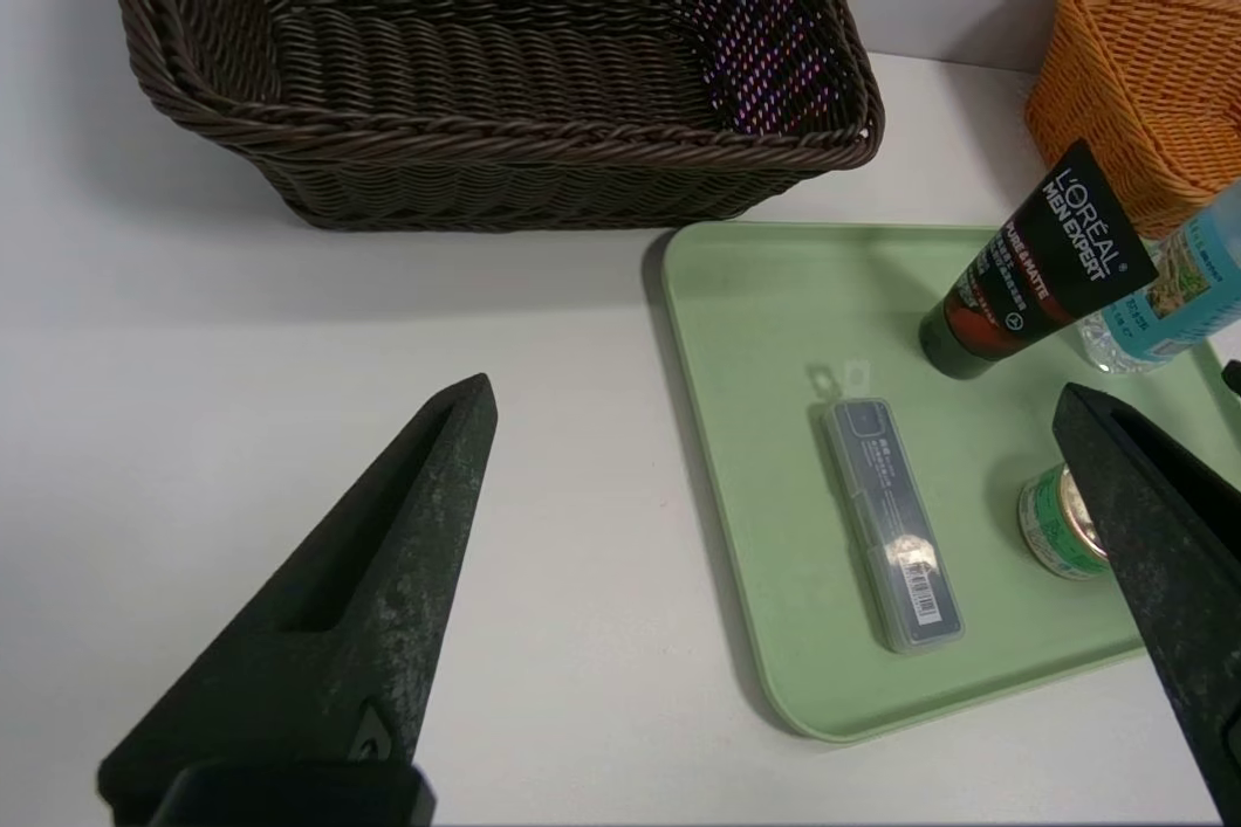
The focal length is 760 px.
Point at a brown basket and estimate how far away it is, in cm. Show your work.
Location: (665, 136)
Endpoints: (168, 115), (883, 115)
Size in pixels = 883 - 168 = 715 px
Actual size ≈ 28.3 cm
Distance = focal length * actual size / size in pixels = 760 * 28.3 / 715 = 30.1 cm
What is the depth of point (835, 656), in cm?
34.0
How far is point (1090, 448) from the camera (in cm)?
11.4
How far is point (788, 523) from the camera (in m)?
0.361
